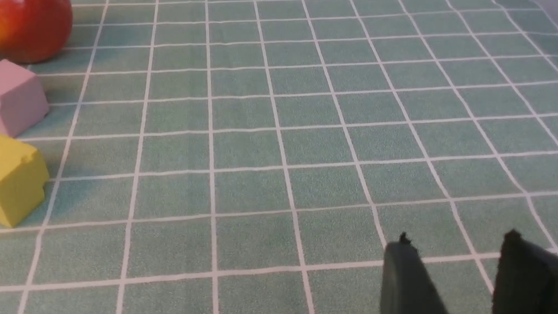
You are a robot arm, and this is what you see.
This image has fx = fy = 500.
Seen from the camera, the surface at x=268, y=308 lies at a depth of 25 cm.
In camera coordinates, the surface at x=396, y=290 has a depth of 9 cm.
In this photo, of the surface at x=531, y=27 and the surface at x=517, y=228, the more distant one is the surface at x=531, y=27.
Looking at the surface at x=542, y=183 and the surface at x=356, y=250, the camera sits closer to the surface at x=356, y=250.
The surface at x=540, y=55 has a depth from the camera of 44 cm.
